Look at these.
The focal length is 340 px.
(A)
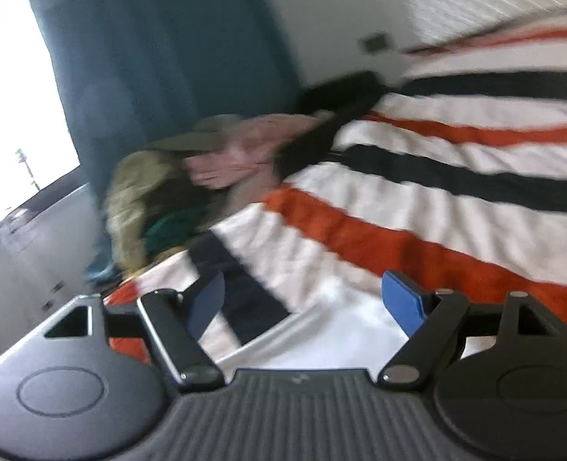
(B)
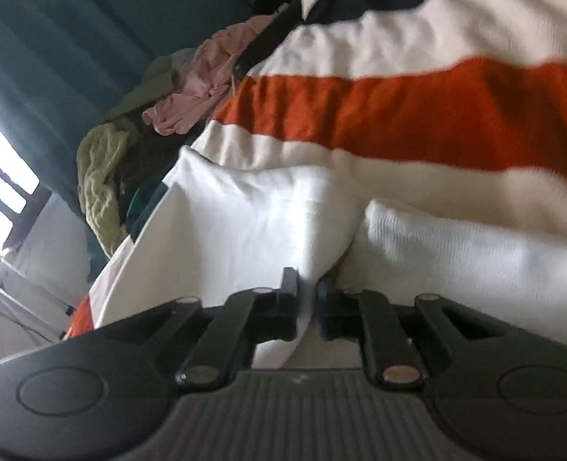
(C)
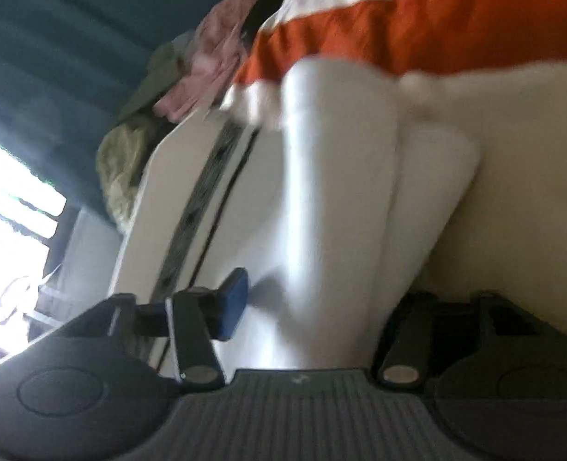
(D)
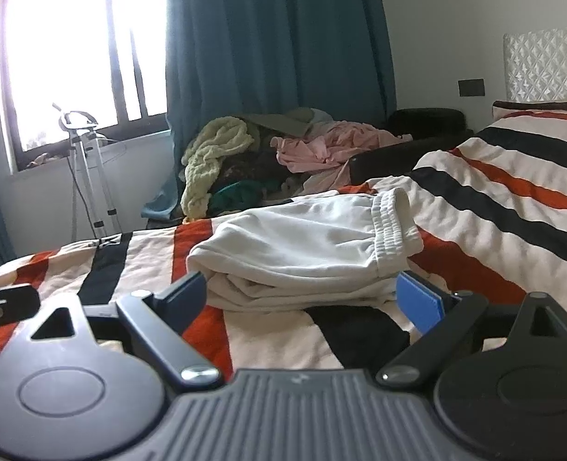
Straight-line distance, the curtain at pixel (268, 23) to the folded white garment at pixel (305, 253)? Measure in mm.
1705 millimetres
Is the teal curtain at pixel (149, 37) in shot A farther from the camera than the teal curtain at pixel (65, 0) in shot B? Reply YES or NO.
YES
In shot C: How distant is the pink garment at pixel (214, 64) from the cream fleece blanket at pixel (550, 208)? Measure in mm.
1053 millimetres
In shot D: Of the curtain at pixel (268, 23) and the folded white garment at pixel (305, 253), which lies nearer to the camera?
the folded white garment
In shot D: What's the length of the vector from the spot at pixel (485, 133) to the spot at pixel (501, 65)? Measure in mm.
544 millimetres
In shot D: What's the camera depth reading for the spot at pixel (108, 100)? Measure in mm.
1801 millimetres
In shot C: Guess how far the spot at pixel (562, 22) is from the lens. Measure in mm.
83 millimetres
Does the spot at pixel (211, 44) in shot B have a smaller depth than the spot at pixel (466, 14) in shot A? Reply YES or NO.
NO
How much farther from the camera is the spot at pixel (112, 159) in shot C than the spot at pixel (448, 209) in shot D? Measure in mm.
498 millimetres
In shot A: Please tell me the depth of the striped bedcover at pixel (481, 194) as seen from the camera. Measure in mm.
348 millimetres
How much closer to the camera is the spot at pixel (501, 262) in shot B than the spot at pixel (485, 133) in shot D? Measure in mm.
866 millimetres
